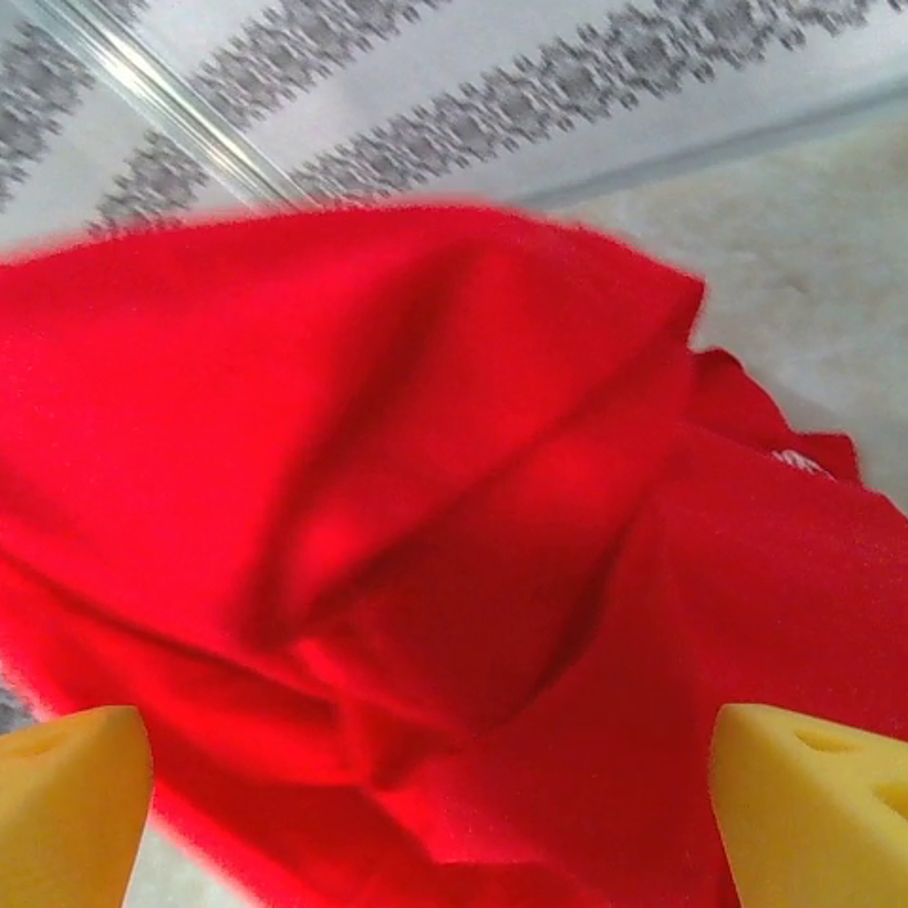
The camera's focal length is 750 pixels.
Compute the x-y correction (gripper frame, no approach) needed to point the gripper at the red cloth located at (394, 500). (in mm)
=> left: 5 and up: 27
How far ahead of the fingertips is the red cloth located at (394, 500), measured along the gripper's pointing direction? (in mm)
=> 14
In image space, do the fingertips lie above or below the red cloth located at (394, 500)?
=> below
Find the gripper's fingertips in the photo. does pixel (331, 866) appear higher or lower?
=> lower
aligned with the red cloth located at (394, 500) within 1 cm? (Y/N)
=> N
